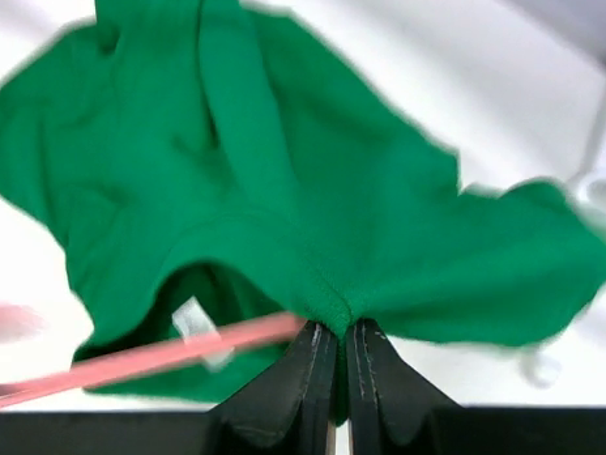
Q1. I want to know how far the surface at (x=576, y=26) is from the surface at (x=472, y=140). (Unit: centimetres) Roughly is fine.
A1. 19 cm.

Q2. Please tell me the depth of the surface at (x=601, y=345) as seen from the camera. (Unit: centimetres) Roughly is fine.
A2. 49 cm.

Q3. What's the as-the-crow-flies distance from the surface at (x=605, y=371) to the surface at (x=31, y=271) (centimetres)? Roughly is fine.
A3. 53 cm.

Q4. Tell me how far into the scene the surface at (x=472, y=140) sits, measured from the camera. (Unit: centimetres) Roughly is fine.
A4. 50 cm.

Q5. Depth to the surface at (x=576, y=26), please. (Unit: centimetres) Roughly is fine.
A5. 54 cm.

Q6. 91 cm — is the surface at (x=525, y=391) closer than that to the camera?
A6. Yes.

